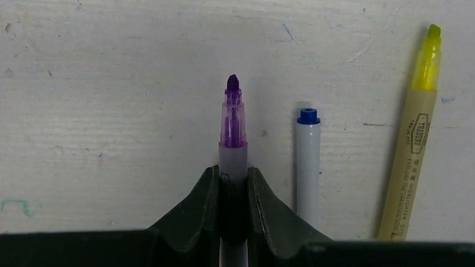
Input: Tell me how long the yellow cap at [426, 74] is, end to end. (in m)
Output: My estimate is 0.03m.
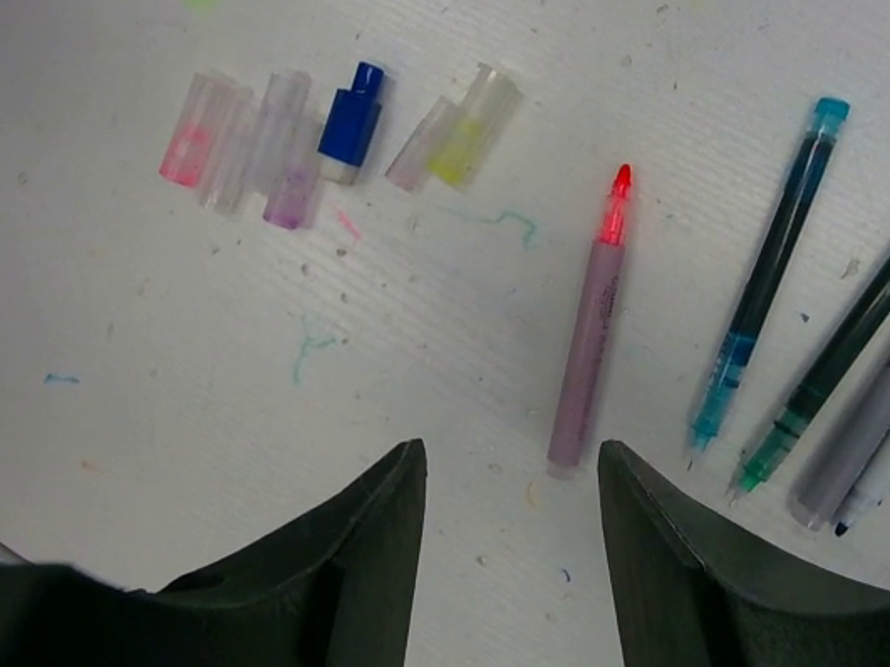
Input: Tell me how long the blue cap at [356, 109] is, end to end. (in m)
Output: My estimate is 0.03m.
